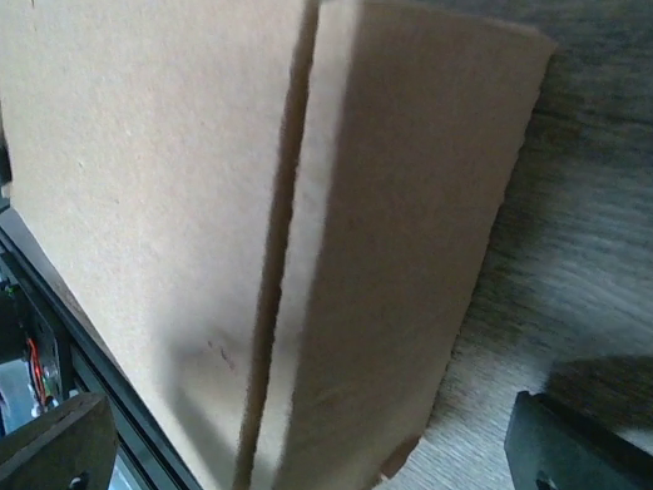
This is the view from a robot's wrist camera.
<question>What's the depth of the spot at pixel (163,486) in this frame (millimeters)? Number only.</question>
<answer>259</answer>
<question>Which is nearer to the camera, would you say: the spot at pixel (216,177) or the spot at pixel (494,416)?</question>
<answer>spot at pixel (216,177)</answer>
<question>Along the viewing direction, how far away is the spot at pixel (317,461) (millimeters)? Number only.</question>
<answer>86</answer>
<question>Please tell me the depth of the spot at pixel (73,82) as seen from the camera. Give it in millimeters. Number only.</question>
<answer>114</answer>
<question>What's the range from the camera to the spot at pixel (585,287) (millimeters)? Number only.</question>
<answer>88</answer>
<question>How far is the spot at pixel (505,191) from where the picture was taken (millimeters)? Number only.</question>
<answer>96</answer>
